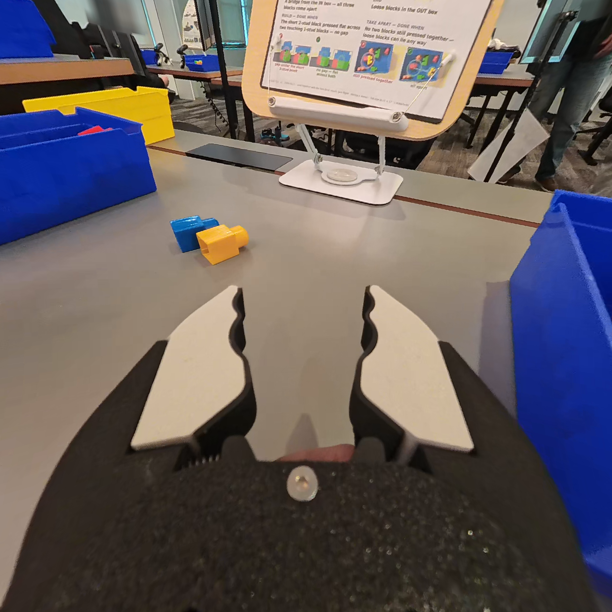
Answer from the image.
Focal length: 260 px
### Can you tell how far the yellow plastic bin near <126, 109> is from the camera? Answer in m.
0.590 metres

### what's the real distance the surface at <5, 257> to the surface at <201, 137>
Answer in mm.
595 millimetres

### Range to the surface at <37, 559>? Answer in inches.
1.7 inches

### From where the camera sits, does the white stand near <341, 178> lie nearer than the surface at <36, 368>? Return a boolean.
false

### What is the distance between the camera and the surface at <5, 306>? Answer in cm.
26.8 centimetres

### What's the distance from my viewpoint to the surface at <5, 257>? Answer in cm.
32.6 centimetres

